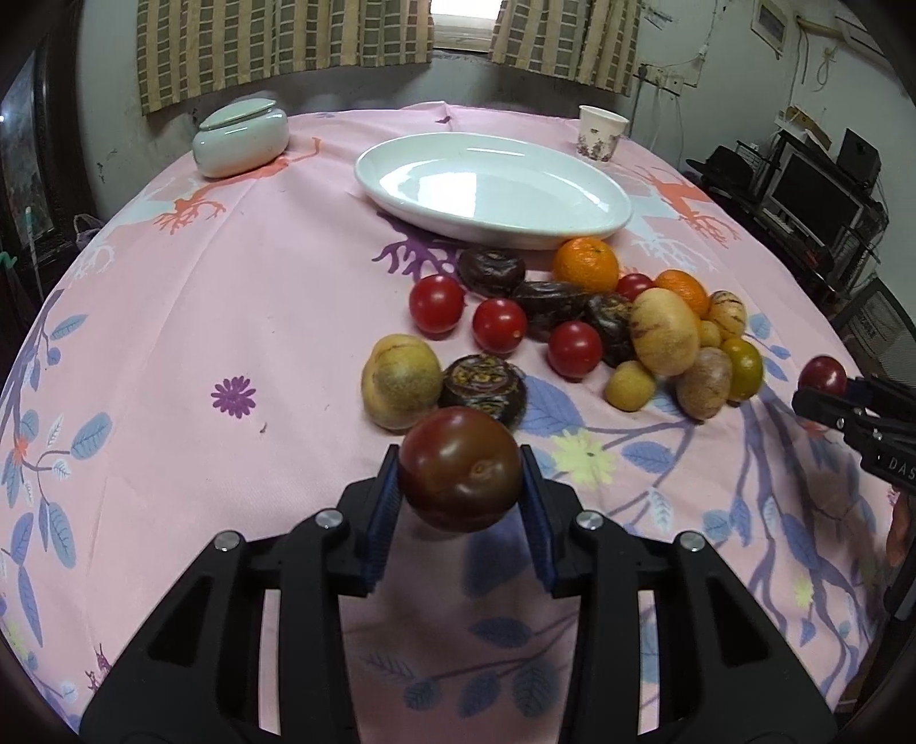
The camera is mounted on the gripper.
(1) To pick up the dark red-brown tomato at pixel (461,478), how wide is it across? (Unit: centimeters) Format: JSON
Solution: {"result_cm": 3.5}
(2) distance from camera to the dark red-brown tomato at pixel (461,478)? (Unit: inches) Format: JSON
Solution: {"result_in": 3.6}
